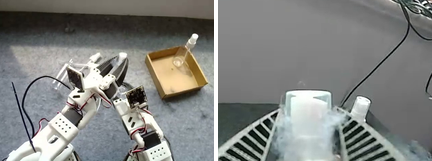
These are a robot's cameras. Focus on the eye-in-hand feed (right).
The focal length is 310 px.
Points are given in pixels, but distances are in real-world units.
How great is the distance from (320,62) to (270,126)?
0.509 m

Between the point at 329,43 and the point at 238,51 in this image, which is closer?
the point at 238,51

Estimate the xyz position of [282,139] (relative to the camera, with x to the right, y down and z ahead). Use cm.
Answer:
(-1.7, 2.2, 12.0)

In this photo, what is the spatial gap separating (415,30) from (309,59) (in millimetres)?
333

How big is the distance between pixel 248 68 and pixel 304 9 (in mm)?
142

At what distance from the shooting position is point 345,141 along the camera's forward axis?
0.113 m

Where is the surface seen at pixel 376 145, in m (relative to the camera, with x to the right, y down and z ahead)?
(0.017, 0.022, 0.108)

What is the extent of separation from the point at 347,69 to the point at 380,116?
258 mm

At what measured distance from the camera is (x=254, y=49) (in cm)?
51.2

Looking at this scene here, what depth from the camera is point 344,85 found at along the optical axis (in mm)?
720

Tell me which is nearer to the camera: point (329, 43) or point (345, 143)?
point (345, 143)

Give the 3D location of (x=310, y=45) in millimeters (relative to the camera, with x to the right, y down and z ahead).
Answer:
(-28, -67, 592)

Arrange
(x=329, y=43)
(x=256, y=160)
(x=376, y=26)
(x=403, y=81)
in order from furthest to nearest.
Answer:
(x=403, y=81), (x=376, y=26), (x=329, y=43), (x=256, y=160)

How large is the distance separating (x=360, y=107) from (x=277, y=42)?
0.740ft

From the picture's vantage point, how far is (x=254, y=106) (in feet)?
1.935

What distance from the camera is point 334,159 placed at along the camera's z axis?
121 millimetres

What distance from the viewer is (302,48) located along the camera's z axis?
1.910 ft

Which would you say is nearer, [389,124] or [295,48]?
[295,48]

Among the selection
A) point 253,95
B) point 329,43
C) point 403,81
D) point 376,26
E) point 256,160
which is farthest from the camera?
point 403,81

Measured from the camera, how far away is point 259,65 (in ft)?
1.754

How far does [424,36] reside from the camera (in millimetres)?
844

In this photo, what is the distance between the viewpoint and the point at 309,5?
545 mm

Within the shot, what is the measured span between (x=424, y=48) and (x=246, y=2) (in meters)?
0.575
